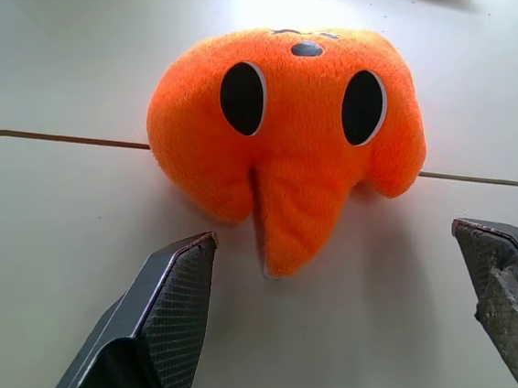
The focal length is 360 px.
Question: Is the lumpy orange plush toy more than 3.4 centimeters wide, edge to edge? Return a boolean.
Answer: True

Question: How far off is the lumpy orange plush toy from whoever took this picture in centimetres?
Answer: 10.6

